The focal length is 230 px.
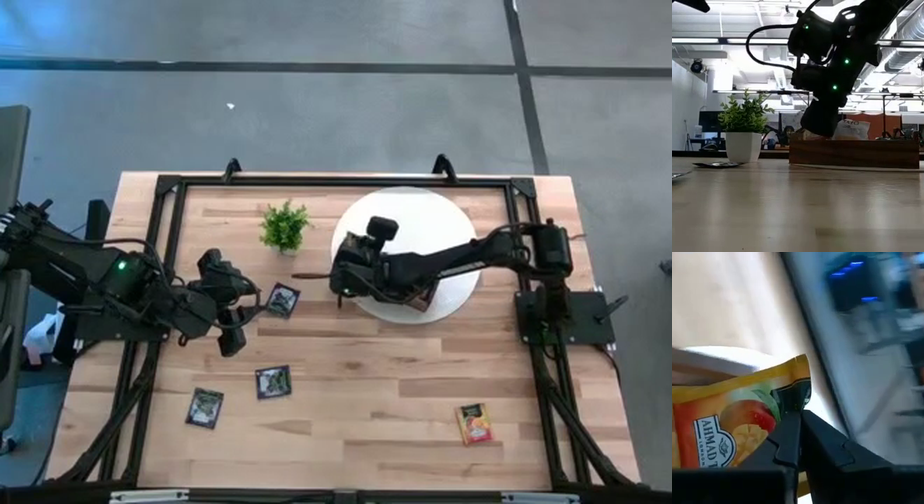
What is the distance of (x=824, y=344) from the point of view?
327 millimetres

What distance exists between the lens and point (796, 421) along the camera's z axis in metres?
0.090

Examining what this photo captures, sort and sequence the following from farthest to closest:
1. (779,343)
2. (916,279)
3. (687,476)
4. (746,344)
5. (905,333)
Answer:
(905,333)
(916,279)
(779,343)
(746,344)
(687,476)

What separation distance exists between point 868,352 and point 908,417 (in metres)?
1.079

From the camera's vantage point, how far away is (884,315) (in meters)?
2.584

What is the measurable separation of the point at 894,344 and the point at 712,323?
9.515 ft

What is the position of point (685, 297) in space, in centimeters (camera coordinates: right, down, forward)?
(-9.5, -6.8, 18.5)

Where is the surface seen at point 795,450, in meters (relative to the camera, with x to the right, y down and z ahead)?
(-0.001, 0.021, 0.067)

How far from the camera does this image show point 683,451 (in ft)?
0.354

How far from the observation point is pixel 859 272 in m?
2.420

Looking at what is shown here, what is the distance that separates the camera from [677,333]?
0.171 meters

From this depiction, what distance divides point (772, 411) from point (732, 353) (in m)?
0.115

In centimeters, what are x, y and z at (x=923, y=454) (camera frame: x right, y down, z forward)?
(166.8, 101.7, 316.7)

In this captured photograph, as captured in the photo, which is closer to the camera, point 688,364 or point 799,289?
point 688,364

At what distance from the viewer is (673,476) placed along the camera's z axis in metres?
0.033

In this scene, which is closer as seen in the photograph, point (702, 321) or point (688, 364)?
point (688, 364)

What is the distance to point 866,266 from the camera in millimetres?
2370

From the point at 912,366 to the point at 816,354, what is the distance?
9.875ft

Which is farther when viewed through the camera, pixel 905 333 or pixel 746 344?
pixel 905 333

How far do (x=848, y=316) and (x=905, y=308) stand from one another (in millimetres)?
582

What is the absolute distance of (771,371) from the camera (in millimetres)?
118

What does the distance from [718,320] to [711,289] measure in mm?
32

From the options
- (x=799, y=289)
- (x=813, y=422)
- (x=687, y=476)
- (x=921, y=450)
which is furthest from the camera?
(x=921, y=450)
